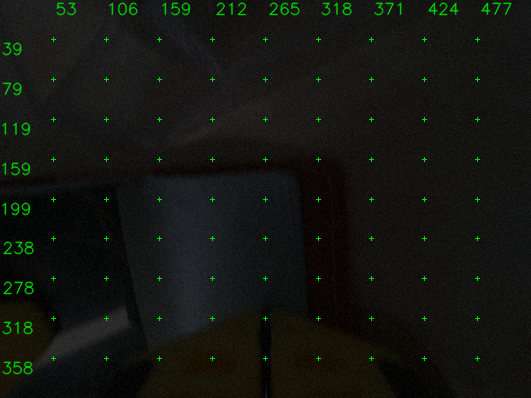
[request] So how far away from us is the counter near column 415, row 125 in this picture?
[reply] The depth is 0.072 m.
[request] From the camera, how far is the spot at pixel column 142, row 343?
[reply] Around 0.106 m.
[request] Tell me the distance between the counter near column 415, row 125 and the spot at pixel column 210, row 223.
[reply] About 0.057 m.
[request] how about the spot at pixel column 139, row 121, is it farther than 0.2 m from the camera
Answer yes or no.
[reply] No.
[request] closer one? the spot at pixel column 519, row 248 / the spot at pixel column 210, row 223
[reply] I'd say the spot at pixel column 519, row 248.
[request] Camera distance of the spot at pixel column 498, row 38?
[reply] Roughly 0.062 m.
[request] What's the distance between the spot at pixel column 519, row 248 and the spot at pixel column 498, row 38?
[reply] The distance is about 0.043 m.
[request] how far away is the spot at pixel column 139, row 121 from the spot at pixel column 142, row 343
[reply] It comes to 0.072 m.
